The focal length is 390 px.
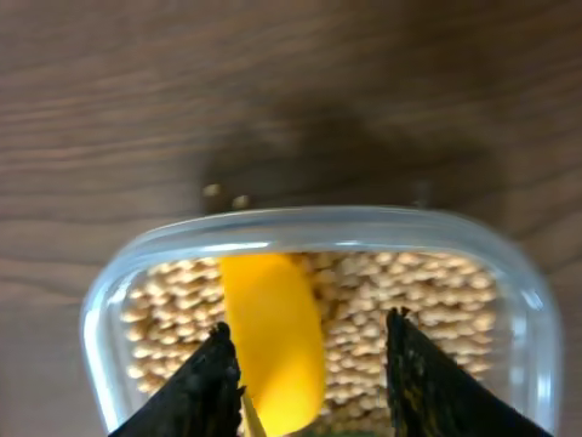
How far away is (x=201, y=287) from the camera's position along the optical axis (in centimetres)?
15.0

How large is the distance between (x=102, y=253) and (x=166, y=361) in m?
0.092

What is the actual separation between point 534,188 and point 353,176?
8.1 centimetres

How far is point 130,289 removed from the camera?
0.144 m

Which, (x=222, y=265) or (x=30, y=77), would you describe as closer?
(x=222, y=265)

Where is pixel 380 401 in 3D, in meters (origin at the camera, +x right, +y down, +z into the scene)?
(0.018, 0.036, 0.078)

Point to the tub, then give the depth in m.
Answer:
[314,219], 0.125 m

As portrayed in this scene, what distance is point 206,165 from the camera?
197 millimetres

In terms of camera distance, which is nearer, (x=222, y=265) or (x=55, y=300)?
(x=222, y=265)

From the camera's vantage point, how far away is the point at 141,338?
15.2 cm

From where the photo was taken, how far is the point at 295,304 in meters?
0.130

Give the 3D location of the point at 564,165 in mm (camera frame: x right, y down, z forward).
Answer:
(120, -23, 170)

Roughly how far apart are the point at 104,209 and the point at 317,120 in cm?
12.3

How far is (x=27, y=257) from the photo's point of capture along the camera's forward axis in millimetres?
229

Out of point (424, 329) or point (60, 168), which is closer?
point (424, 329)

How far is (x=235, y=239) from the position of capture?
0.129 metres

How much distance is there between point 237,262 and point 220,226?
1.4 centimetres

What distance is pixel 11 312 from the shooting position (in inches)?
9.49
